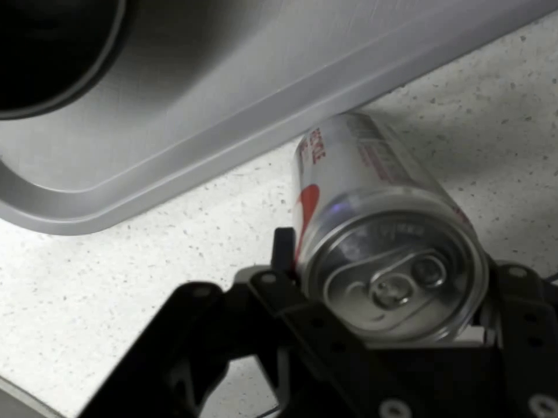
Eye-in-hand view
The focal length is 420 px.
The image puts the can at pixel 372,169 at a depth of 5.6 inches.
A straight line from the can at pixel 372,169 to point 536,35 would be 4.9 inches long.
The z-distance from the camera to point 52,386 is 13.3 inches.
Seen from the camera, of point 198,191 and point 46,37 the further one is point 198,191.
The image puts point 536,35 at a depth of 7.7 inches.
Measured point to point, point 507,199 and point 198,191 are 7.0 inches apart.
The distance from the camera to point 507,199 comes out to 9.5 inches.
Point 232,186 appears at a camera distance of 9.6 inches.
